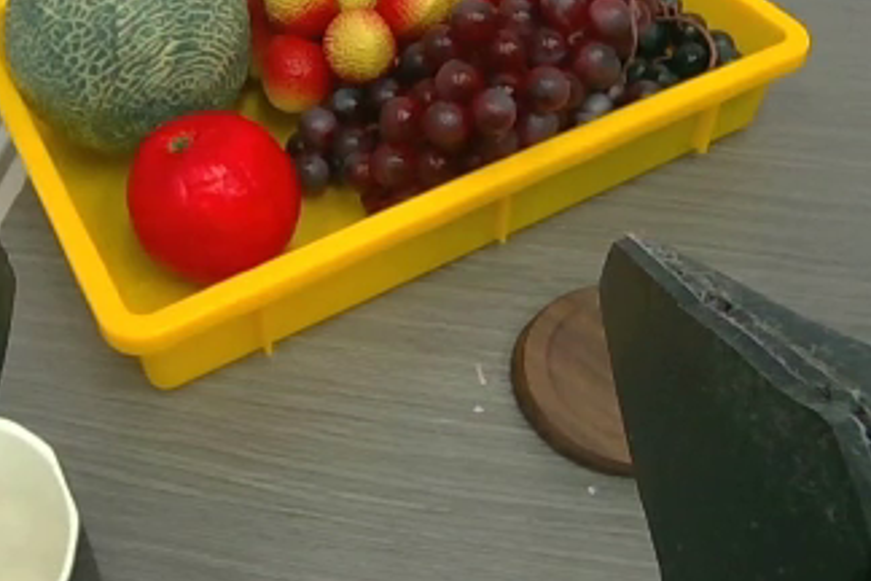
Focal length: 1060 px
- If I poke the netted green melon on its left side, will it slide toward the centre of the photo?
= yes
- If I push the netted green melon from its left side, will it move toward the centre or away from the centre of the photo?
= toward the centre
